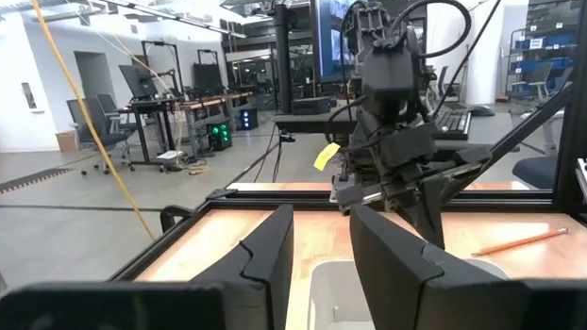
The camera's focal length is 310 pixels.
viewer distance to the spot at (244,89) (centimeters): 541
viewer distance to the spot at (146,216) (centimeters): 272
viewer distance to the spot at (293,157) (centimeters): 381
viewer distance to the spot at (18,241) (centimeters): 245
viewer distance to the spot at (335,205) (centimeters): 65
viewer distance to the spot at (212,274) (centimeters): 6
